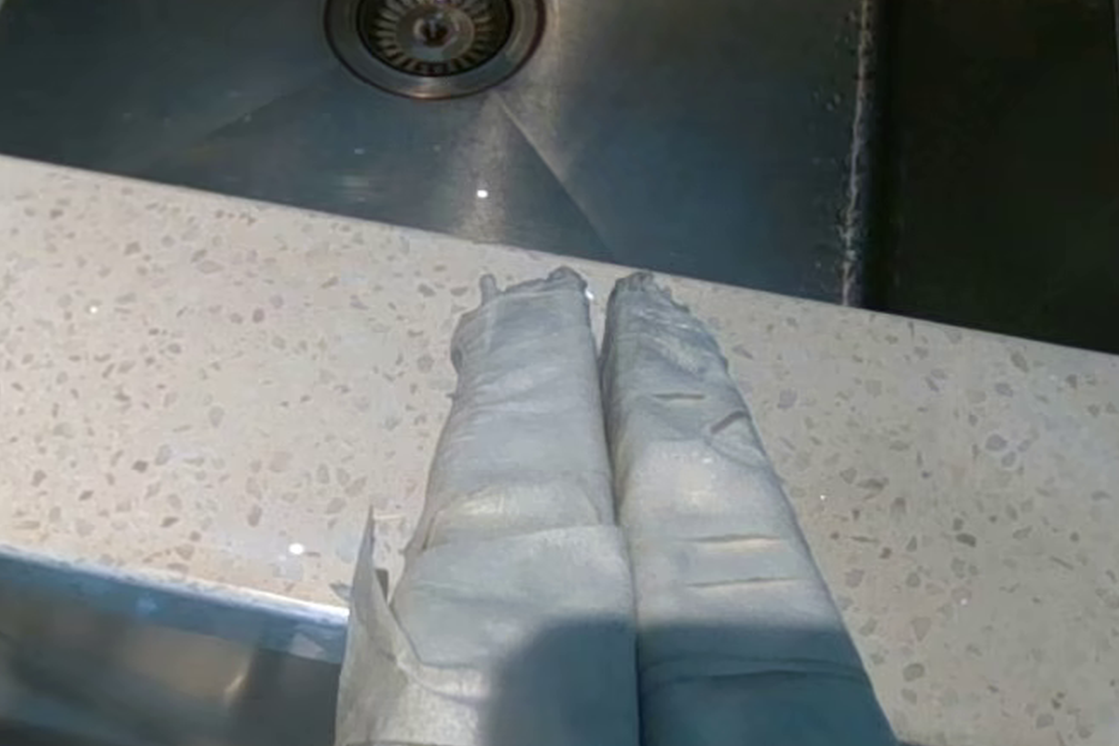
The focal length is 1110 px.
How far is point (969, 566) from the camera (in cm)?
23.1
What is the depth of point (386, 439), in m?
0.245
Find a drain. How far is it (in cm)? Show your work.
Location: (436, 2)
Edges: (327, 35), (539, 0)
Size in the image = √((539 - 327)² + (35 - 0)²) = 215 px
Real size ≈ 11.7 cm
Depth = focal length · real size / size in the image = 1110 · 11.7 / 215 = 60.4 cm
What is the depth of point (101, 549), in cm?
23.4
